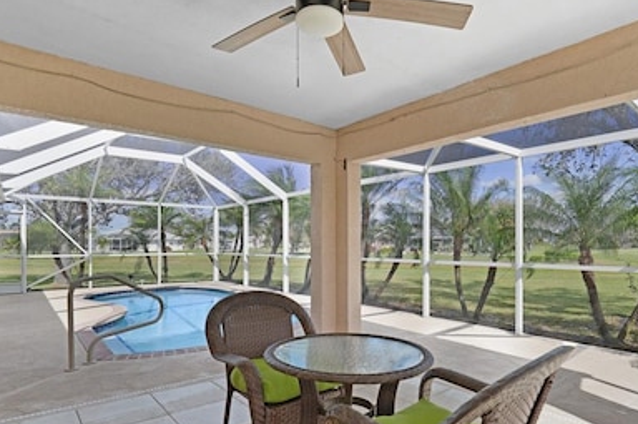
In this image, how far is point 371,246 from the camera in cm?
856

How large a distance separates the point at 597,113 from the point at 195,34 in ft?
14.9

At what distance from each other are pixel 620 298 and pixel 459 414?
555cm

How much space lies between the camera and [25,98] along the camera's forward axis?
2970 mm

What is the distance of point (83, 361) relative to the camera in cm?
443

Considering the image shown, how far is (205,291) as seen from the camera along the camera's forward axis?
10.9 m

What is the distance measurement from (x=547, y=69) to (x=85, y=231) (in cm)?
1178

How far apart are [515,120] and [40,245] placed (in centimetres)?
1175

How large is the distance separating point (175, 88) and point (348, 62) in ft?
6.04

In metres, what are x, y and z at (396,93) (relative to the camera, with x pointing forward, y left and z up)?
(3.76, -0.73, 1.07)

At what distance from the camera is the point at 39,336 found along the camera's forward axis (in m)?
5.64

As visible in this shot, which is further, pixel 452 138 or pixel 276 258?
pixel 276 258

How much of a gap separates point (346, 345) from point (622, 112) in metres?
4.40

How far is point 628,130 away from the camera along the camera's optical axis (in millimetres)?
4412

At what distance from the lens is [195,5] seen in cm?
242

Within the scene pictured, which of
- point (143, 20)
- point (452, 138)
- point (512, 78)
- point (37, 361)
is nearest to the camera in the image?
point (143, 20)

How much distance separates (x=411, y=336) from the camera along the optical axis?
5.42 m

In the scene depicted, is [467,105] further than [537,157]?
No

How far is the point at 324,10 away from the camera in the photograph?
181 cm

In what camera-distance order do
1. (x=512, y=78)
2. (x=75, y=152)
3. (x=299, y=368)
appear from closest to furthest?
(x=299, y=368) → (x=512, y=78) → (x=75, y=152)

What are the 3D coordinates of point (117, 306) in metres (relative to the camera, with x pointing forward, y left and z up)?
(8.48, 4.16, -2.01)

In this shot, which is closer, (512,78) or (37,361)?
(512,78)

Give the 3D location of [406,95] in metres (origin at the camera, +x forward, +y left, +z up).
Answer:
(3.80, -0.83, 1.07)
